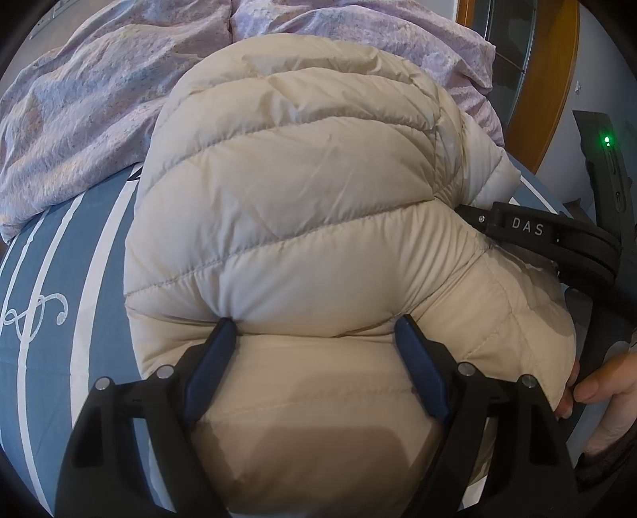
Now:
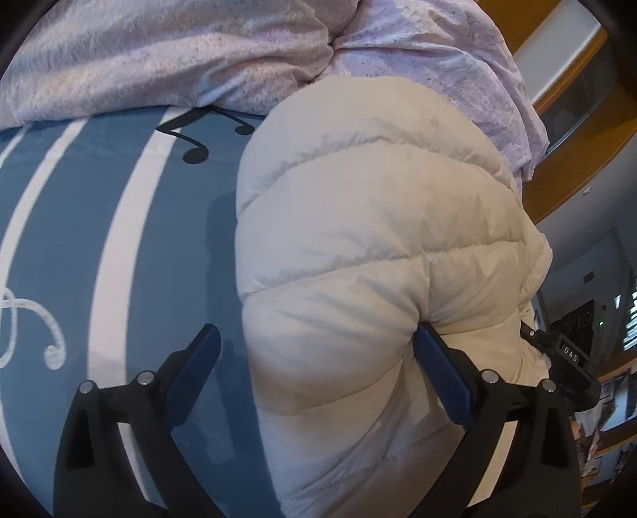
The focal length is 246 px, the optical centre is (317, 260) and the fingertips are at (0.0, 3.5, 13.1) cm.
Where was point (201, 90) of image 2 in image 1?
[148, 144]
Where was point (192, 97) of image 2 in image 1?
[145, 151]
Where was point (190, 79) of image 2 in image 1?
[139, 140]
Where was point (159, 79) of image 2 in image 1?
[118, 148]
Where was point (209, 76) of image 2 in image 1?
[147, 133]
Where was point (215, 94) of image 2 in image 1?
[152, 142]
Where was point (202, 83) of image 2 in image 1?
[146, 139]
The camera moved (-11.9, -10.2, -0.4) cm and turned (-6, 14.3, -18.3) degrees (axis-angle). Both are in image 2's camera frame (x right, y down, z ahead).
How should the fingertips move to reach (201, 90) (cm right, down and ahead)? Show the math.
Match in image 1: (148, 144)
Lens distortion: too large to triangulate
Estimated depth ~ 19.5 cm
Right of the camera ~ -12.5 cm
Down from the camera ~ -18.3 cm
From the fingertips = (right, down, depth) - fingertips = (-12.5, -18.3, 19.5) - (0.0, 3.5, 13.1) = (-12.5, -21.8, 6.4) cm
Is that point where the fingertips would close? no
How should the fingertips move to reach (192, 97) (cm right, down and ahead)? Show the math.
Match in image 1: (145, 151)
Lens distortion: too large to triangulate
Estimated depth ~ 20.1 cm
Right of the camera ~ -13.8 cm
Down from the camera ~ -18.1 cm
From the fingertips = (right, down, depth) - fingertips = (-13.8, -18.1, 20.1) - (0.0, 3.5, 13.1) = (-13.8, -21.6, 7.0) cm
Is that point where the fingertips would close? no
